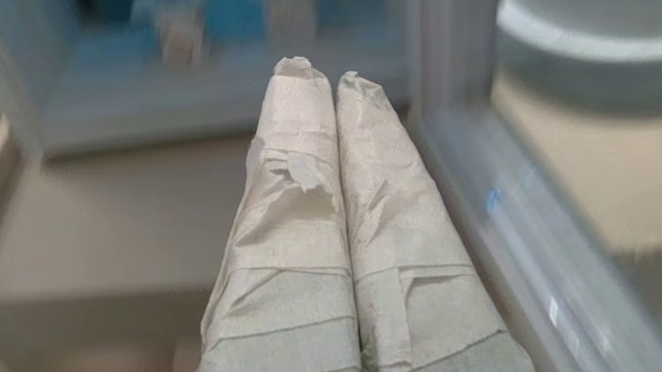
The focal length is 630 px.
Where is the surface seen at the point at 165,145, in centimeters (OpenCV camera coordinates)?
(-14.7, -3.6, 54.9)

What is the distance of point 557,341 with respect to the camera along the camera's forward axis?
338 millimetres

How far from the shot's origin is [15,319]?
1.584 feet

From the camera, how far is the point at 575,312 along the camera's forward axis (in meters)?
0.337

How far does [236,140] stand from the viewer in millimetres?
543

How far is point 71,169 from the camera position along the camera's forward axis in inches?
21.29

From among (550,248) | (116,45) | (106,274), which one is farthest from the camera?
(116,45)

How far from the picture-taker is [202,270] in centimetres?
45.5

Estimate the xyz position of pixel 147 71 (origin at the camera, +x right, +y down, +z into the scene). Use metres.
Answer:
(-0.162, -0.101, 0.540)

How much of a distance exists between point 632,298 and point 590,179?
0.506 feet

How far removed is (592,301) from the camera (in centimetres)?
34.0

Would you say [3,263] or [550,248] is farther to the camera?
[3,263]

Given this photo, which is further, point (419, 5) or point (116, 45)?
point (116, 45)

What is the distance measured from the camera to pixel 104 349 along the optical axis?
20.77 inches

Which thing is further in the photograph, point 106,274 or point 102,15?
point 102,15

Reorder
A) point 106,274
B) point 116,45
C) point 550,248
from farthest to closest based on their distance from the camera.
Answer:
1. point 116,45
2. point 106,274
3. point 550,248

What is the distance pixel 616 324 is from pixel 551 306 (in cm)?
3.1

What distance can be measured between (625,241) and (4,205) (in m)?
0.480

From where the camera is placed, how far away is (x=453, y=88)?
43.6 centimetres

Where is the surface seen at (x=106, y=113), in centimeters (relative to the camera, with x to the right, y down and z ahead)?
(-19.0, -6.1, 51.7)

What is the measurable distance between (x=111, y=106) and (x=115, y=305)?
16.6 cm

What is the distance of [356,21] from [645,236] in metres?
0.279

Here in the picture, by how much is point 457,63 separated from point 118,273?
11.18 inches
